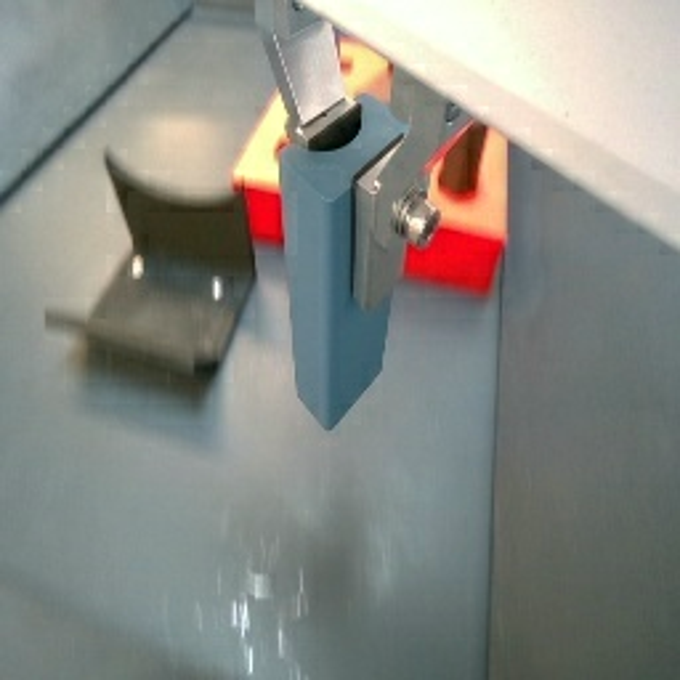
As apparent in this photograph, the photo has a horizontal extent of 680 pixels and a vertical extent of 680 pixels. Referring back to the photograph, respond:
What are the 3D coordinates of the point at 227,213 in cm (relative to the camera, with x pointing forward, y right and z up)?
(32.6, -8.3, 7.5)

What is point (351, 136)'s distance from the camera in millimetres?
132

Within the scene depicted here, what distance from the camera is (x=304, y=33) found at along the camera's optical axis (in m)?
0.120

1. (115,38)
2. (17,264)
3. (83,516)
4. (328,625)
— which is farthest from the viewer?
(115,38)

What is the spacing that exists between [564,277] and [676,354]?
94mm

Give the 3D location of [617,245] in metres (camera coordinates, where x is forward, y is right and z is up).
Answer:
(0.273, 0.190, 0.047)

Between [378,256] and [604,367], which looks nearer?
[378,256]

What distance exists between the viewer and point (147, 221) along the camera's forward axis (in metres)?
0.355

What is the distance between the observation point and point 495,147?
14.69 inches

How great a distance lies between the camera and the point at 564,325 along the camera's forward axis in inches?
10.90

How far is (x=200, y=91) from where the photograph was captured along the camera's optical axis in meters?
0.534

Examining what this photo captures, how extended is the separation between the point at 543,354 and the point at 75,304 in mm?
373

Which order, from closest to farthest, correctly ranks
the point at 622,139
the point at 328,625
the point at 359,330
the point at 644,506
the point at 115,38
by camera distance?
the point at 622,139 < the point at 359,330 < the point at 644,506 < the point at 328,625 < the point at 115,38

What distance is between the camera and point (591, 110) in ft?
0.201

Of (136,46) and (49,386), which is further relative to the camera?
(136,46)

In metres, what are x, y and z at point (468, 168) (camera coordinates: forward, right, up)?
(0.324, 0.107, 0.101)

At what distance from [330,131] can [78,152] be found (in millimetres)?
460

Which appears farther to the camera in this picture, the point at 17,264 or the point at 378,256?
the point at 17,264

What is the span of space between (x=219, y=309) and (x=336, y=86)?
0.235 meters

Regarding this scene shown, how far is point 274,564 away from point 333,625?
0.043 m

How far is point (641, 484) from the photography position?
197 millimetres

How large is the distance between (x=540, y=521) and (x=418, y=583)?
2.90 inches

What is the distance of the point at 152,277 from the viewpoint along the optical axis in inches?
14.08
